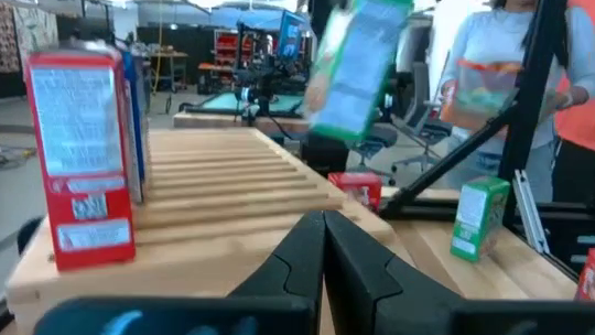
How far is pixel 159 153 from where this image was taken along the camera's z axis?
1.449 feet

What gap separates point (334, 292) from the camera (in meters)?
0.088

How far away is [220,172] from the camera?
384mm

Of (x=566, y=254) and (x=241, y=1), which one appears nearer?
(x=566, y=254)

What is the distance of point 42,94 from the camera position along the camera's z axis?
0.171m

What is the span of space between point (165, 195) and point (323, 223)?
0.819 feet

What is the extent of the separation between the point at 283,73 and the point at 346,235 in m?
1.902

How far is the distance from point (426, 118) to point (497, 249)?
10.718 ft

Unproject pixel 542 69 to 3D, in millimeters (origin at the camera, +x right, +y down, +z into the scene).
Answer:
(414, -165, 601)

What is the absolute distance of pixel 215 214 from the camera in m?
0.283

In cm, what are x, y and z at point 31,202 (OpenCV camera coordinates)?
(-201.1, 26.2, 265.0)

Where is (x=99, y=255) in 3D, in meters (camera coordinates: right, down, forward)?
(-0.115, 0.051, 0.206)

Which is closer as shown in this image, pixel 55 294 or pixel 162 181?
pixel 55 294

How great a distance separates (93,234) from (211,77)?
198.54 inches

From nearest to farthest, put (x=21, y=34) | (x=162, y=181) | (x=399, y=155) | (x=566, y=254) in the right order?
(x=162, y=181) → (x=566, y=254) → (x=399, y=155) → (x=21, y=34)

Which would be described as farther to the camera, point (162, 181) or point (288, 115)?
point (288, 115)

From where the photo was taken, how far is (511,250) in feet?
1.953

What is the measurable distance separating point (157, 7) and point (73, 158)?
17.594 feet

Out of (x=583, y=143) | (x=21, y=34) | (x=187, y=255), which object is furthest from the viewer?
(x=21, y=34)

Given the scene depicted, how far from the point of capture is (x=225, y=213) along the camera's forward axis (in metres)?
0.287

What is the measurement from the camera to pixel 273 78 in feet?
5.940

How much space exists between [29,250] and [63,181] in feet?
0.225

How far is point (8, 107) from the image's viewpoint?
500.1cm
